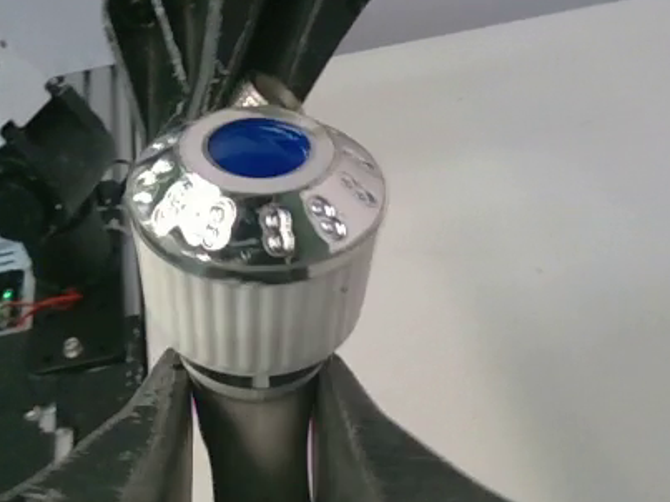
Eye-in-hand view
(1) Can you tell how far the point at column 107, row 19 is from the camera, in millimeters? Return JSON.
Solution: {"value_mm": 219}
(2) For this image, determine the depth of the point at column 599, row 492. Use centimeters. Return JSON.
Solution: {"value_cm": 41.2}
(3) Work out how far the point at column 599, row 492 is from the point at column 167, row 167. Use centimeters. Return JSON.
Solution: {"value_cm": 38.1}
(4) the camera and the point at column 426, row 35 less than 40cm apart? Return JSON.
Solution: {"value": false}
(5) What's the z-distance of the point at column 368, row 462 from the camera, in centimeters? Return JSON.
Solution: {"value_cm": 8.9}
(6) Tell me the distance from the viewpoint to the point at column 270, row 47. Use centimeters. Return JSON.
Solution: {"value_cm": 20.3}
